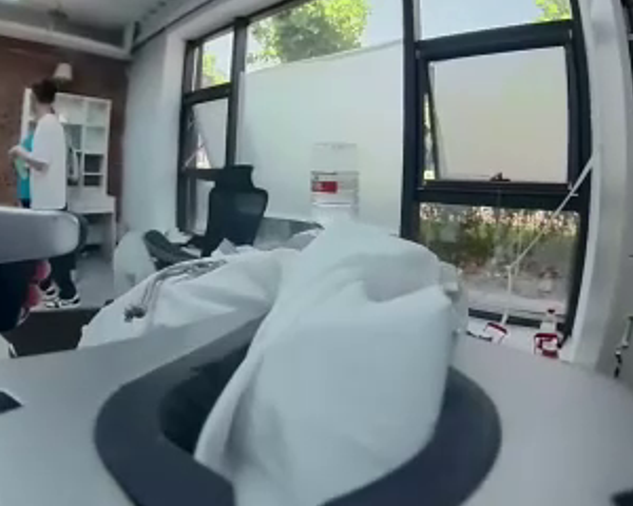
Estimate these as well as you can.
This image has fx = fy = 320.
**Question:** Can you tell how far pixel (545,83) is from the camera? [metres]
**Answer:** 1.4 metres

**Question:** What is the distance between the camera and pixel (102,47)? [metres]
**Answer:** 3.0 metres

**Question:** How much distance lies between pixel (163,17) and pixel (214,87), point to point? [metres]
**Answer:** 1.1 metres

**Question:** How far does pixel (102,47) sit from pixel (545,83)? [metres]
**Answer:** 4.7 metres

